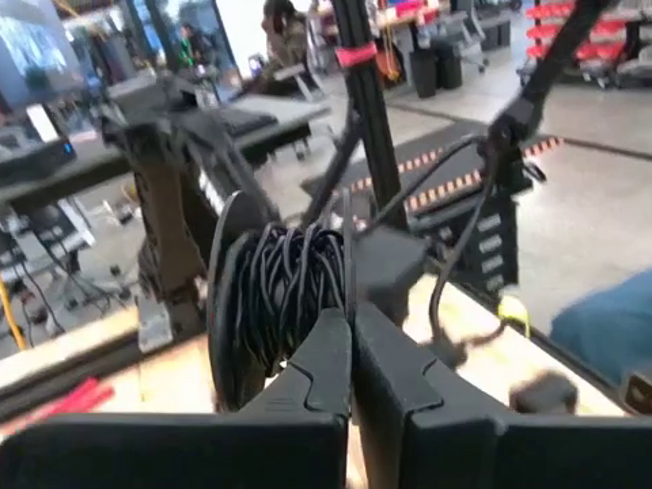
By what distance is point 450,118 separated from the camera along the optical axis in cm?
375.1

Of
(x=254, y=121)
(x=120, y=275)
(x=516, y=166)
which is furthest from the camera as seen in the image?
(x=120, y=275)

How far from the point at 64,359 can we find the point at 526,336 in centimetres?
68.6

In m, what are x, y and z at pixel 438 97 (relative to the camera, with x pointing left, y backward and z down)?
(-1.118, -4.454, -1.476)

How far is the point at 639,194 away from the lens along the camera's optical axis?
83.55 inches

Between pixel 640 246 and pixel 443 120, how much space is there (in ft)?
7.384

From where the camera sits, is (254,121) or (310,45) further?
(310,45)

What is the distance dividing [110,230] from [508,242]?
11.070 feet

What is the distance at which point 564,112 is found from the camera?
327.2 centimetres

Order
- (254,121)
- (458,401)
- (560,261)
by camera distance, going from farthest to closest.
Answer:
(560,261) → (254,121) → (458,401)

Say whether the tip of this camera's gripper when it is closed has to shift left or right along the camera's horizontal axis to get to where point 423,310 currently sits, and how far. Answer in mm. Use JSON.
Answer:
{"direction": "right", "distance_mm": 127}

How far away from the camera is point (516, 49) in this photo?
500.7 centimetres

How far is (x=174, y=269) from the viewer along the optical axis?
0.587 metres

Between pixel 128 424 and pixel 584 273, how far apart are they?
1995mm

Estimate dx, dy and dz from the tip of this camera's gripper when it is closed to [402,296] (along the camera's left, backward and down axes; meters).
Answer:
(-0.042, -0.170, 0.013)

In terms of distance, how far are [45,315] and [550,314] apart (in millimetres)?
2570

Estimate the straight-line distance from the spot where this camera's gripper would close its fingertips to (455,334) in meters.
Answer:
0.486

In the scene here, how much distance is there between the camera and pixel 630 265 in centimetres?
171.6

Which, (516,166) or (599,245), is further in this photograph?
(599,245)

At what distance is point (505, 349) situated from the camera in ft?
1.699

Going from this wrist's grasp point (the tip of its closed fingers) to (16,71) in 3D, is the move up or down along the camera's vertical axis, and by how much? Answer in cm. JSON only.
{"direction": "up", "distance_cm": 36.0}

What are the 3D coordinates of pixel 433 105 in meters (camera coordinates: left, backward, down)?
(-1.029, -4.252, -1.331)

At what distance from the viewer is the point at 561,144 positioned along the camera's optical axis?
9.274 ft

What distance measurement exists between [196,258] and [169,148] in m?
0.239

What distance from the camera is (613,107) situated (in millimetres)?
3105

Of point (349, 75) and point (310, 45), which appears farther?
point (310, 45)

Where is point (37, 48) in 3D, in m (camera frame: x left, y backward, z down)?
(0.672, -0.997, -0.457)
